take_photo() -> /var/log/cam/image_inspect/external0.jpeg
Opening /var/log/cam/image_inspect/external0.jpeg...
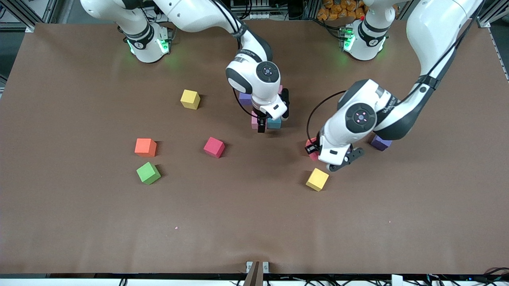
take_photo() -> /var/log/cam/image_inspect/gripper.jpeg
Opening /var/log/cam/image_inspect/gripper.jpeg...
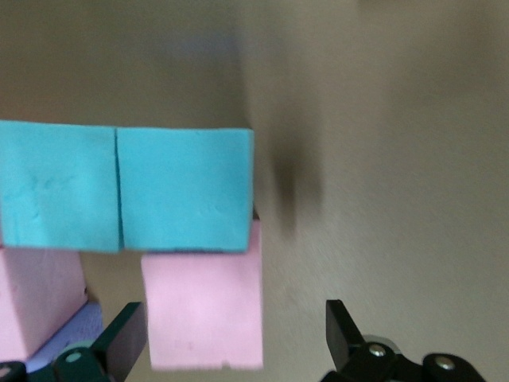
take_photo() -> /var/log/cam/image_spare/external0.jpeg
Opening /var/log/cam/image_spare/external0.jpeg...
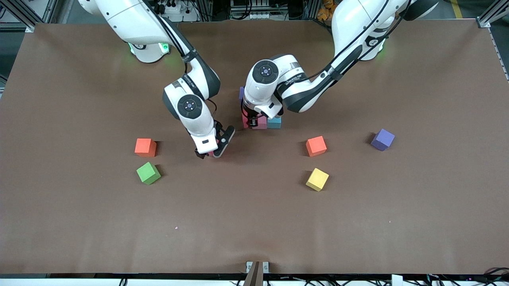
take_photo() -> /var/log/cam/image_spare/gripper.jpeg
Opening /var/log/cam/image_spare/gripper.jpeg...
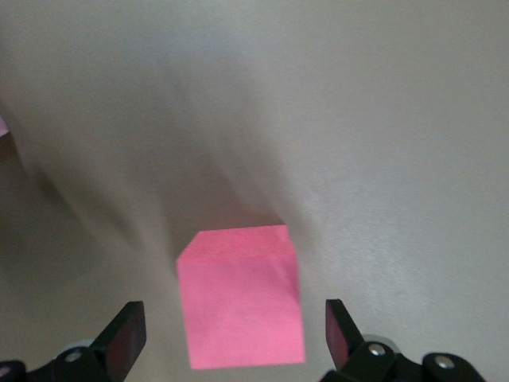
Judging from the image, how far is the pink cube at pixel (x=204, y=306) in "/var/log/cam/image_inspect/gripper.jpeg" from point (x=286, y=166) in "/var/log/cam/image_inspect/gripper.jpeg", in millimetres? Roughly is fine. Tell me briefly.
Best guess: 100 millimetres.

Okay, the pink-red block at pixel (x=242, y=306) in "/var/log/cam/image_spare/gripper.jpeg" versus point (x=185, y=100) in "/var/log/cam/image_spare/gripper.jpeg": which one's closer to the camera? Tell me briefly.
The pink-red block at pixel (x=242, y=306) in "/var/log/cam/image_spare/gripper.jpeg", I think.

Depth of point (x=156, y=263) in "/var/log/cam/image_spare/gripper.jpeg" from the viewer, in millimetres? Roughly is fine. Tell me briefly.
213 millimetres, roughly.

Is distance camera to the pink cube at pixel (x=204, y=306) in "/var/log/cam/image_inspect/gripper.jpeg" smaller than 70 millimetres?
no

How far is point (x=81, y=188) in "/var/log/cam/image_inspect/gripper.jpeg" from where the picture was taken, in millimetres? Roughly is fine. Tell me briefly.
Roughly 146 millimetres.

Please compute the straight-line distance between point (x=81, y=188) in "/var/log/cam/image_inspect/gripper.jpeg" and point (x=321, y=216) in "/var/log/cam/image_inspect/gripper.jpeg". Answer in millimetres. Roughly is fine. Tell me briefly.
Roughly 143 millimetres.

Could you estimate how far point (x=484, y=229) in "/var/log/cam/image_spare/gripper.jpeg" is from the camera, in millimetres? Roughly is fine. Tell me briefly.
It's 205 millimetres away.

